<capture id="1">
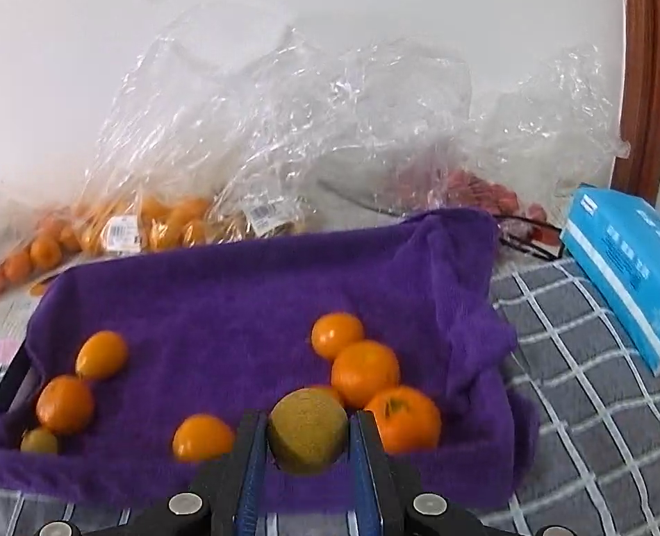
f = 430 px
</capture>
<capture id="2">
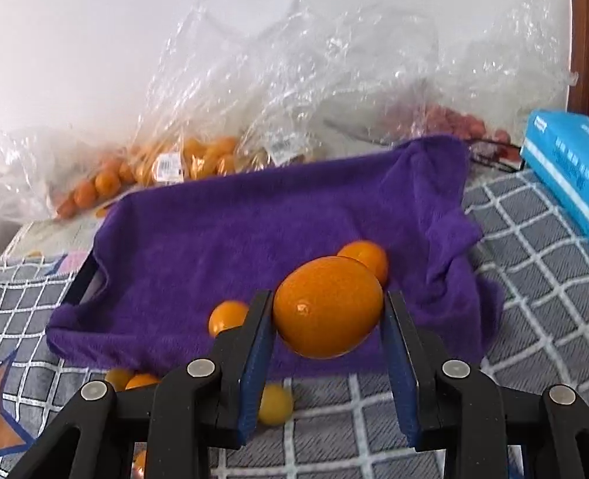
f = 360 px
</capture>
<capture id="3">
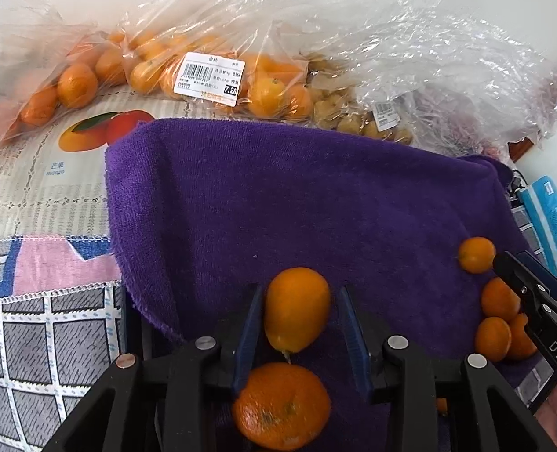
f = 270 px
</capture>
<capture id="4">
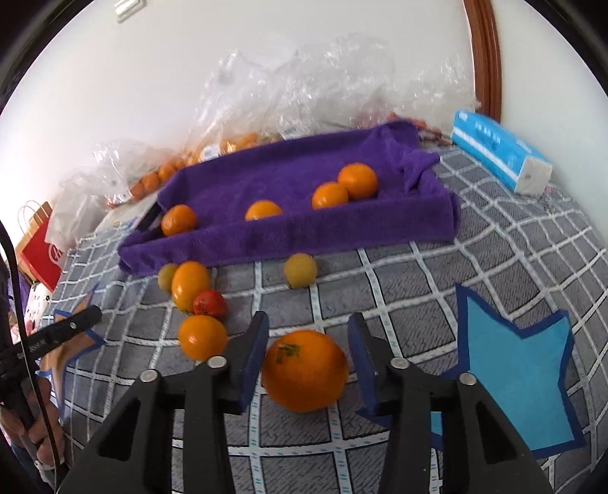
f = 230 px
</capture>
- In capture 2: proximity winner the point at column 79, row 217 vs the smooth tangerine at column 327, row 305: the smooth tangerine at column 327, row 305
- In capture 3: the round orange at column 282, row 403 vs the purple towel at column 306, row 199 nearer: the round orange
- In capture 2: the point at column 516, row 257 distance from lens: 24.9cm
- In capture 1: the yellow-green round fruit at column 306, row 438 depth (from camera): 10.6cm
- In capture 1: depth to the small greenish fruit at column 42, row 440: 20.2cm
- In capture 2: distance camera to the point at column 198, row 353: 21.7cm
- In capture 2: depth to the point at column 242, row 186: 37.0cm
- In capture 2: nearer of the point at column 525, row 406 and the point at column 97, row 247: the point at column 525, row 406
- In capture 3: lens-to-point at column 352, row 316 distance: 9.1cm
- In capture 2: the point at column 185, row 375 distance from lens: 7.7cm
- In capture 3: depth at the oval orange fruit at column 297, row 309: 11.0cm
